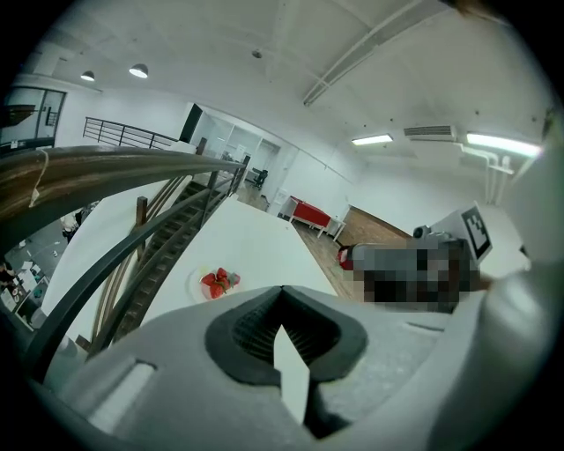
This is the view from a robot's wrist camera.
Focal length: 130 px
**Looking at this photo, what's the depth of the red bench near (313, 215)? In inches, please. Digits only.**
142.4

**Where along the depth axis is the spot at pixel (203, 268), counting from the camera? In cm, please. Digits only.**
32.6

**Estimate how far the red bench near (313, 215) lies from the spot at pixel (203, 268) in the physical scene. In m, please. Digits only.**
3.489

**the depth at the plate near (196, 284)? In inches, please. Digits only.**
10.9

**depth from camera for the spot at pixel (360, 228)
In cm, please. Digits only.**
388.7

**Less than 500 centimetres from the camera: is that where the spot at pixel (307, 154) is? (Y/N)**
Y

